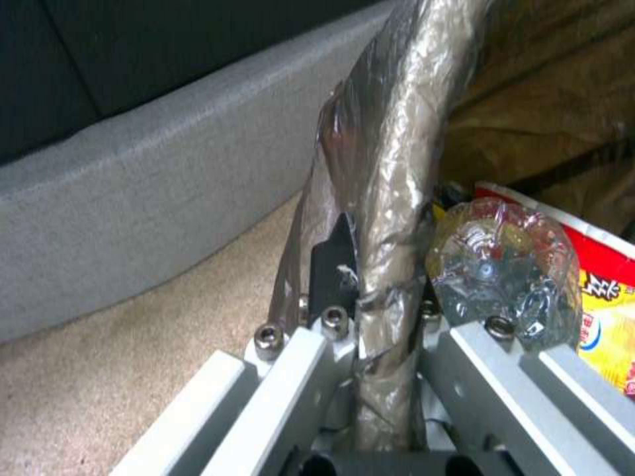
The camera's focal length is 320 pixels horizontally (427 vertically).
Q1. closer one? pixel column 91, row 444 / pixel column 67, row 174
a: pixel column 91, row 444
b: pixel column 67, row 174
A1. b

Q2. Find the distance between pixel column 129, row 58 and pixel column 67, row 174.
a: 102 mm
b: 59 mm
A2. a

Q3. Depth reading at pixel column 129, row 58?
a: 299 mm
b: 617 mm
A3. a

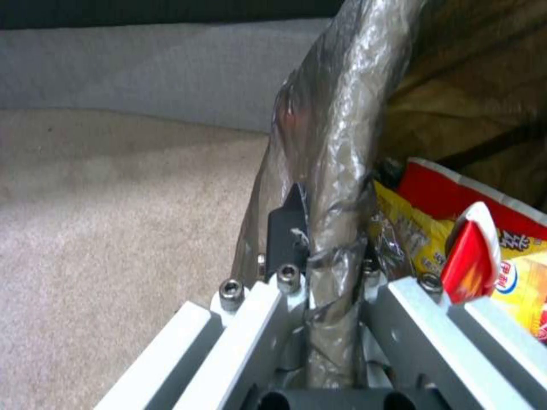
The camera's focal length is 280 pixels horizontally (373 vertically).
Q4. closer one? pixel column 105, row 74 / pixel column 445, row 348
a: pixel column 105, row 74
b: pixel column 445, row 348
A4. b

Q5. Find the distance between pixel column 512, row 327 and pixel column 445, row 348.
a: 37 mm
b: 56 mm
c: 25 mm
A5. c

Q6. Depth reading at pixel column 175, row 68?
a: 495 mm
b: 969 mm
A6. a

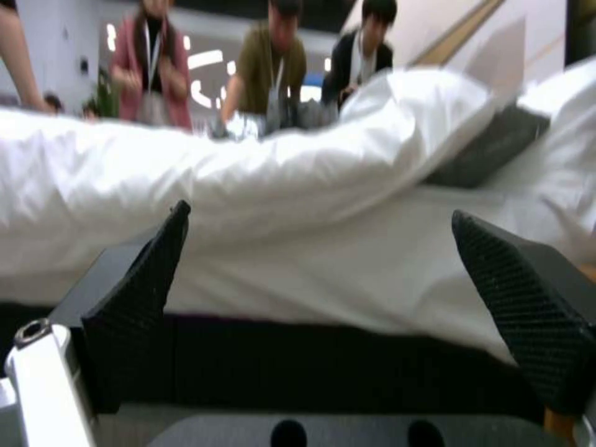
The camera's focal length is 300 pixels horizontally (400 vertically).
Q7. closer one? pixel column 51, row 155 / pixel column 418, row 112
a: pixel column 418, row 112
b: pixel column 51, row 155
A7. b

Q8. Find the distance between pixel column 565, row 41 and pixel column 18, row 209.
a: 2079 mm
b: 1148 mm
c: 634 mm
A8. b

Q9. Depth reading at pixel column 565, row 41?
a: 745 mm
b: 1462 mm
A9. a

